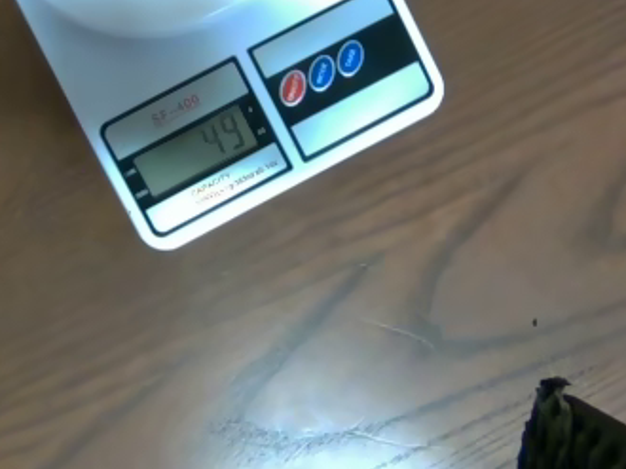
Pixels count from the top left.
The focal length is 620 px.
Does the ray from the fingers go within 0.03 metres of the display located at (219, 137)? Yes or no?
Yes
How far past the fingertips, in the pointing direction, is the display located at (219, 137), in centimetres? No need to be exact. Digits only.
19
